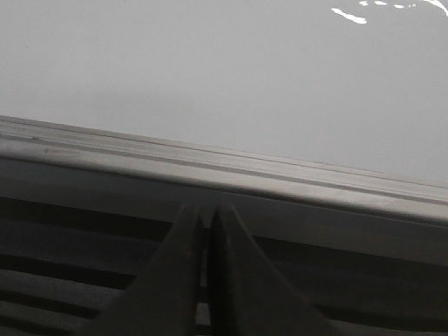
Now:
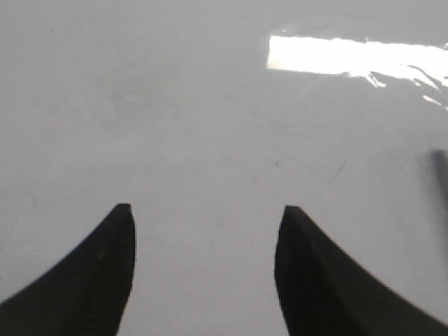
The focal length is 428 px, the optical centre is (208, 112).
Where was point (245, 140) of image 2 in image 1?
out of view
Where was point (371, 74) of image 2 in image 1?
out of view
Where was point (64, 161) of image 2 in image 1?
out of view
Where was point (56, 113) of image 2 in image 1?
out of view
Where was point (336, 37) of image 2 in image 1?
out of view
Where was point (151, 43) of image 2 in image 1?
out of view
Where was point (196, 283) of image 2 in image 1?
[233, 35]
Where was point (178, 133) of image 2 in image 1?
out of view
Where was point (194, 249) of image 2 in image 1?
[232, 0]
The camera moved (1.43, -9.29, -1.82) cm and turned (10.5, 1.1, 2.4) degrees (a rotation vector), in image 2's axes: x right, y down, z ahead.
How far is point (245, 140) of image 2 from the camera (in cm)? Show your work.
Same point in image 1: out of view, so can't triangulate
Depth by eye ≈ 25.9 cm
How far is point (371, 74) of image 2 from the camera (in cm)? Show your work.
Same point in image 1: out of view, so can't triangulate
Depth by eye ≈ 27.2 cm
